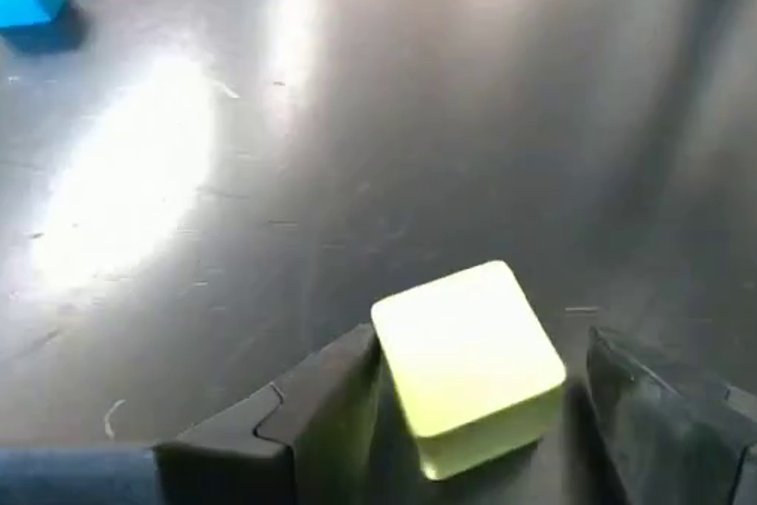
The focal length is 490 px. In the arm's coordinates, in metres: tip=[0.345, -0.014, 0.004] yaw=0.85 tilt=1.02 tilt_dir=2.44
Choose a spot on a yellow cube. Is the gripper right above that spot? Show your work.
Yellow cube: pixel (469, 364)
Going straight down, the gripper lands at: (490, 349)
Gap right in the picture ≈ -0.005 m
Gap up in the picture ≈ -0.010 m
Picture right, in the arm's axes = (cos(yaw), sin(yaw)) = (cos(0.85), sin(0.85)) = (0.660, 0.751)
Picture up, in the arm's axes = (-sin(yaw), cos(yaw)) = (-0.751, 0.660)
Move = gap right * picture right + gap up * picture up = -0.005 * (0.660, 0.751) + (-0.010) * (-0.751, 0.660) = (0.004, -0.010) m
Target = tip + move = (0.345, -0.014) + (0.004, -0.010) = (0.349, -0.024) m
Distance to move = sqrt(0.004^2 + (-0.010)^2) = 0.011 m
Lined up (within 0.02 m)? 0.011 < 0.02, so yes
